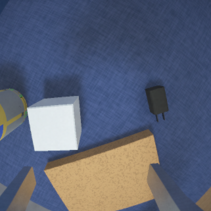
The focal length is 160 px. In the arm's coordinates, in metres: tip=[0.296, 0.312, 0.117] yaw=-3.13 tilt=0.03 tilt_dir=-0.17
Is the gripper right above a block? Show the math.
Block: pixel (55, 123)
Going straight down, the gripper lands at: (92, 114)
Gap right in the picture ≈ -0.047 m
Gap up in the picture ≈ 0.008 m (measured parallel to the ground, though from here the point appears below the landing spot)
Picture right, in the arm's axes = (cos(yaw), sin(yaw)) = (cos(-3.13), sin(-3.13)) = (-1.000, -0.012)
Picture up, in the arm's axes = (-sin(yaw), cos(yaw)) = (0.012, -1.000)
Move = gap right × picture right + gap up × picture up = -0.047 × (-1.000, -0.012) + 0.008 × (0.012, -1.000) = (0.047, -0.007) m
Goal = tip + move = (0.296, 0.312) + (0.047, -0.007) = (0.343, 0.305) m
Length of the move = √(0.047² + (-0.007)²) = 0.048 m
Lined up (within 0.02 m)? 0.048 ≥ 0.02, so no
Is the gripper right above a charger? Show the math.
Charger: pixel (157, 100)
Going straight down, the gripper lands at: (92, 114)
Gap right in the picture ≈ 0.103 m
Gap up in the picture ≈ 0.028 m
Picture right, in the arm's axes = (cos(yaw), sin(yaw)) = (cos(-3.13), sin(-3.13)) = (-1.000, -0.012)
Picture up, in the arm's axes = (-sin(yaw), cos(yaw)) = (0.012, -1.000)
Move = gap right × picture right + gap up × picture up = 0.103 × (-1.000, -0.012) + 0.028 × (0.012, -1.000) = (-0.103, -0.029) m
Goal = tip + move = (0.296, 0.312) + (-0.103, -0.029) = (0.193, 0.283) m
Length of the move = √((-0.103)² + (-0.029)²) = 0.107 m
Lined up (within 0.02 m)? 0.107 ≥ 0.02, so no
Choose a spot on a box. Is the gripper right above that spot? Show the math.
Box: pixel (105, 176)
Going straight down, the gripper lands at: (92, 114)
Gap right in the picture ≈ 0.022 m
Gap up in the picture ≈ -0.108 m
Picture right, in the arm's axes = (cos(yaw), sin(yaw)) = (cos(-3.13), sin(-3.13)) = (-1.000, -0.012)
Picture up, in the arm's axes = (-sin(yaw), cos(yaw)) = (0.012, -1.000)
Move = gap right × picture right + gap up × picture up = 0.022 × (-1.000, -0.012) + (-0.108) × (0.012, -1.000) = (-0.023, 0.108) m
Goal = tip + move = (0.296, 0.312) + (-0.023, 0.108) = (0.273, 0.420) m
Length of the move = √((-0.023)² + 0.108²) = 0.110 m
Lined up (within 0.02 m)? 0.110 ≥ 0.02, so no
